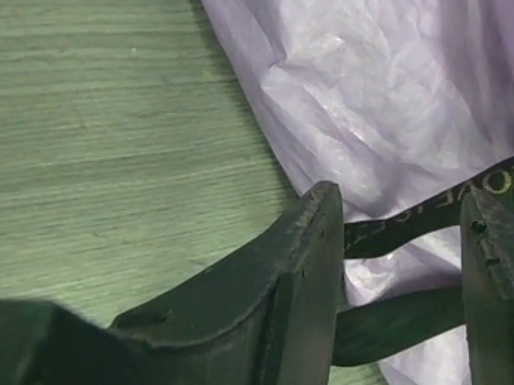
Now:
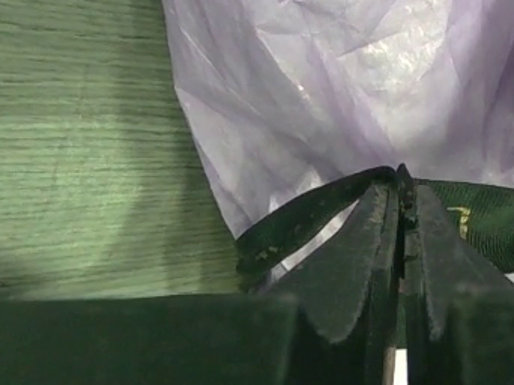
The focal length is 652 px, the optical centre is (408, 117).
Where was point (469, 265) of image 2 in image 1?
on the gripper
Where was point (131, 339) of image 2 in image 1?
on the gripper
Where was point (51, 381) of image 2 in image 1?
on the gripper
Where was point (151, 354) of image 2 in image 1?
on the gripper
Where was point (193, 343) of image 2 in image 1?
on the gripper
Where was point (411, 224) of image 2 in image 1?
on the gripper
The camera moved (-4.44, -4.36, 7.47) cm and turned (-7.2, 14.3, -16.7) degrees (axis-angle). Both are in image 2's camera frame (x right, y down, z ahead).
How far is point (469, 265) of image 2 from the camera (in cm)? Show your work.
Same point in image 1: it moves with the camera, so can't triangulate
Estimated depth ≈ 9.2 cm
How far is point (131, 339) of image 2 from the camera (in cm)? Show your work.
Same point in image 1: it moves with the camera, so can't triangulate
Estimated depth ≈ 3.2 cm
